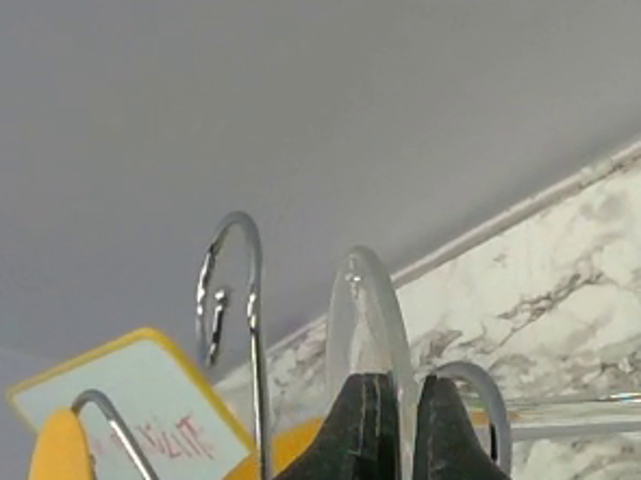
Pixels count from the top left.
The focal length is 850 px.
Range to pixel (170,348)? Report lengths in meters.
0.558m

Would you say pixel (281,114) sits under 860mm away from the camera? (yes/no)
Yes

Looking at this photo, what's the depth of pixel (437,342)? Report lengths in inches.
27.6in

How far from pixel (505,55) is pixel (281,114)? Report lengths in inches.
6.1in

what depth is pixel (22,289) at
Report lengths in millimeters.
839mm

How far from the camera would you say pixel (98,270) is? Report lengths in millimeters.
797mm

